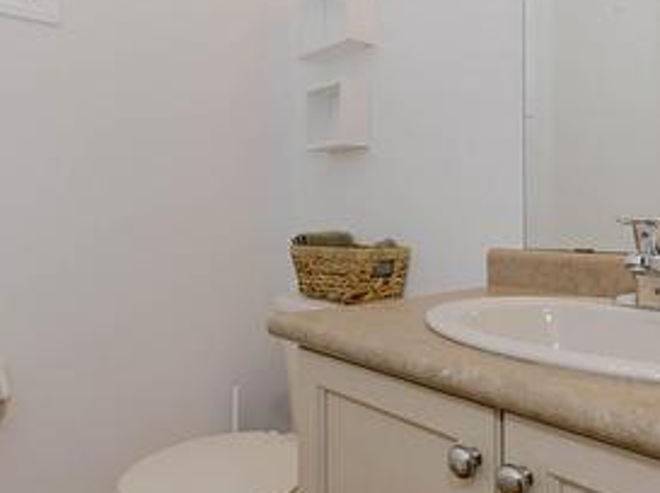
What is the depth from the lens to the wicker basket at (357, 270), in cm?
139.9
